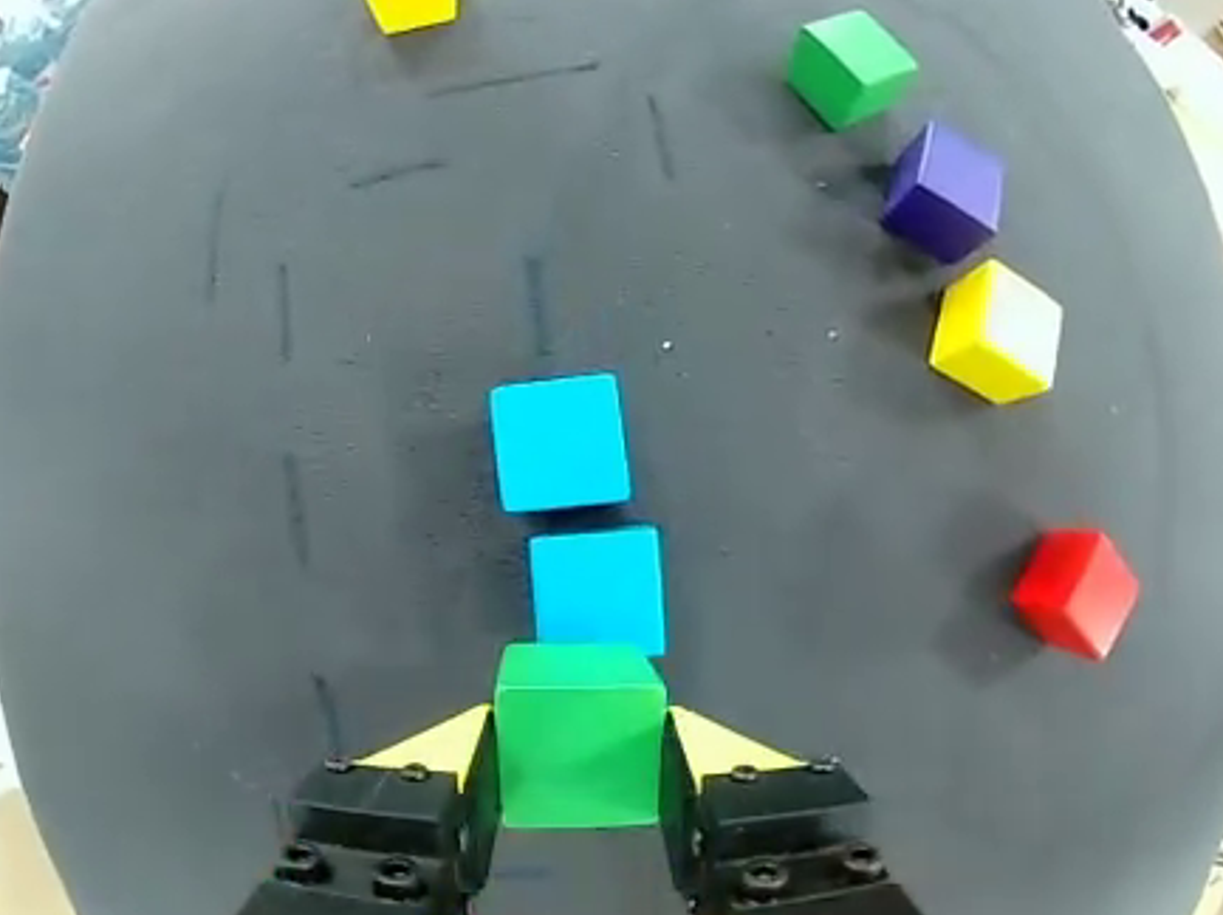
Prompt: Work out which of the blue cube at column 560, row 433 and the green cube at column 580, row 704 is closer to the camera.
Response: The green cube.

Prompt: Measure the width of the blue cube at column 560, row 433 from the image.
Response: 0.030 meters.

